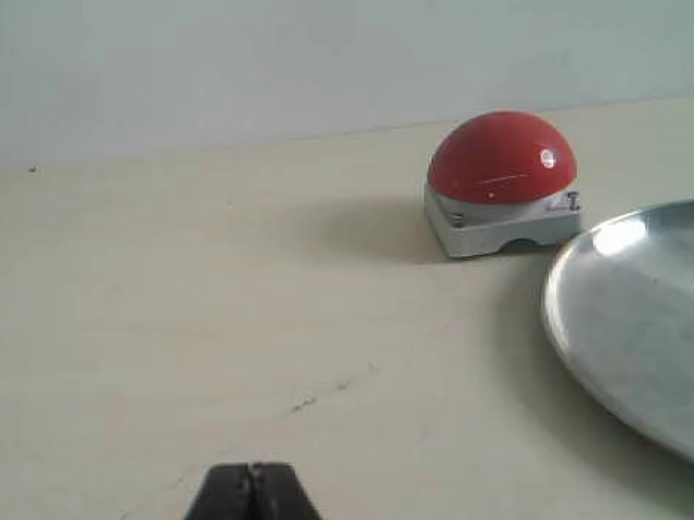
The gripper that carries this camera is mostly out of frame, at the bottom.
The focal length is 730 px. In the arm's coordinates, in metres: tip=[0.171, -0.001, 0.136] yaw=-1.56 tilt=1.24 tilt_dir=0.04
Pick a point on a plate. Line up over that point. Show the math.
Plate: at (630, 304)
Spot straight below the gripper: below the picture
Error right in the picture ≈ 0.198 m
Error up in the picture ≈ 0.251 m
Picture right, in the arm's axes = (cos(yaw), sin(yaw)) = (cos(-1.56), sin(-1.56)) = (0.011, -1.000)
Picture up, in the arm's axes = (-sin(yaw), cos(yaw)) = (1.000, 0.011)
Move = error right * picture right + error up * picture up = 0.198 * (0.011, -1.000) + 0.251 * (1.000, 0.011) = (0.253, -0.195) m
New position = tip + move = (0.171, -0.001) + (0.253, -0.195) = (0.424, -0.196) m
Distance to move = sqrt(0.253^2 + (-0.195)^2) = 0.319 m
Lined up to begin with (within 0.02 m)? 0.319 >= 0.02, so no
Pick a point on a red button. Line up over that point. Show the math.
Red button: at (506, 156)
Spot straight below the gripper: below the picture
Error right in the picture ≈ 0.150 m
Error up in the picture ≈ 0.345 m
Picture right, in the arm's axes = (cos(yaw), sin(yaw)) = (cos(-1.56), sin(-1.56)) = (0.011, -1.000)
Picture up, in the arm's axes = (-sin(yaw), cos(yaw)) = (1.000, 0.011)
Move = error right * picture right + error up * picture up = 0.150 * (0.011, -1.000) + 0.345 * (1.000, 0.011) = (0.347, -0.146) m
New position = tip + move = (0.171, -0.001) + (0.347, -0.146) = (0.518, -0.147) m
Distance to move = sqrt(0.347^2 + (-0.146)^2) = 0.376 m
Lined up to begin with (within 0.02 m)? 0.376 >= 0.02, so no
